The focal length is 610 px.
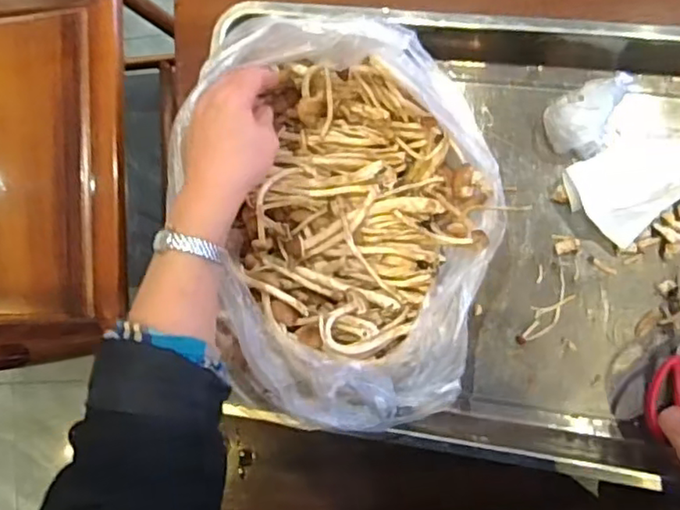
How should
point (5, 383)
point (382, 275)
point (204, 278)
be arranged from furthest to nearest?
point (5, 383)
point (382, 275)
point (204, 278)

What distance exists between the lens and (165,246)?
1.338ft

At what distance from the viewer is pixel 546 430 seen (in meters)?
0.566

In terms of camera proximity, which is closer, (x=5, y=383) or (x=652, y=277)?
(x=652, y=277)

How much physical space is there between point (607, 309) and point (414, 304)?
7.54 inches

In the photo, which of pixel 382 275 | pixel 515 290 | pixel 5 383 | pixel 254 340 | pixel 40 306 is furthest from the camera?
pixel 5 383

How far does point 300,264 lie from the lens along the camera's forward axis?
1.797 feet

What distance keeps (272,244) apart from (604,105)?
1.037 feet

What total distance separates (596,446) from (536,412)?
60 millimetres

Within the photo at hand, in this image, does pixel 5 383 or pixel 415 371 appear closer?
pixel 415 371

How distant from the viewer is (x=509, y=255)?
59.0 centimetres

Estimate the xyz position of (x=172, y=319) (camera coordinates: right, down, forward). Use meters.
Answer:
(-0.108, 0.042, 0.397)

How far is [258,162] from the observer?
448 mm

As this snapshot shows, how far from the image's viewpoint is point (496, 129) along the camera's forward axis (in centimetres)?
59.9

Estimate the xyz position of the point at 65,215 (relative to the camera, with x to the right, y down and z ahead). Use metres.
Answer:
(-0.448, -0.065, 1.013)

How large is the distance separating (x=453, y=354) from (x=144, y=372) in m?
0.249

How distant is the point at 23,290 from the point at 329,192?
69.5 cm

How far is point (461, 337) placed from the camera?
0.494 metres

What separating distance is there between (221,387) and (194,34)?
16.08 inches

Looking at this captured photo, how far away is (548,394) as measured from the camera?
57.3 centimetres

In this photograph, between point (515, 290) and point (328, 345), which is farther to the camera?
point (515, 290)

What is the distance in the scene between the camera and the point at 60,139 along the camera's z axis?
3.306ft

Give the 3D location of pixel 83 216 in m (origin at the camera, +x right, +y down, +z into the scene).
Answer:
(-0.414, -0.061, 1.001)
